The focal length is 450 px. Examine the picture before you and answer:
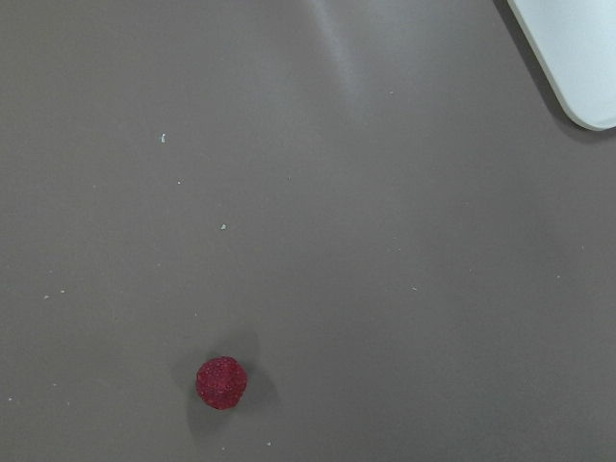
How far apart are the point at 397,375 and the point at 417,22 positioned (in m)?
0.308

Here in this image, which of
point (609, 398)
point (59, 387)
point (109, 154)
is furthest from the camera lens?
point (609, 398)

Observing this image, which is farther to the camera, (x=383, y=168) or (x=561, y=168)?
(x=561, y=168)

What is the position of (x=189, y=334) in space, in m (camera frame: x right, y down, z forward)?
(-0.080, 0.068, 0.301)

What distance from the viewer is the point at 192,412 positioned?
289 mm

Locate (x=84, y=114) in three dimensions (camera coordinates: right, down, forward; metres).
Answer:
(-0.162, -0.087, 0.324)

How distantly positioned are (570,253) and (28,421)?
0.416 meters

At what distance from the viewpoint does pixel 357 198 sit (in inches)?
13.79

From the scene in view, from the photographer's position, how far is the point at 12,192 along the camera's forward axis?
0.300m

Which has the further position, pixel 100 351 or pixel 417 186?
pixel 417 186

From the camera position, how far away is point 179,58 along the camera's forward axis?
0.350m

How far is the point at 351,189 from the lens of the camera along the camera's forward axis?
35.1 cm

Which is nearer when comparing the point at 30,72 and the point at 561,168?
the point at 30,72

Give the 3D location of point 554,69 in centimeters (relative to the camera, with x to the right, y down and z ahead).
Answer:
(23.3, -15.5, 42.2)

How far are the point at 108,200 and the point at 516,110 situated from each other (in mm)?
351

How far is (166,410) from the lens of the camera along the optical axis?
0.940 ft

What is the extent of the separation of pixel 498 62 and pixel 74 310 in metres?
0.407

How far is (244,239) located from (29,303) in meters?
0.144

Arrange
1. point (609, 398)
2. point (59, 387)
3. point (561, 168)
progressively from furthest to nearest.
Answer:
point (561, 168) → point (609, 398) → point (59, 387)

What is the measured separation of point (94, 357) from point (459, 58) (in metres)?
0.382

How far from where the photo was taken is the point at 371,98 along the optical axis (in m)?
0.376

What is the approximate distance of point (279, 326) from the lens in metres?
0.314

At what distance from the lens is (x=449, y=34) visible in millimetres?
410
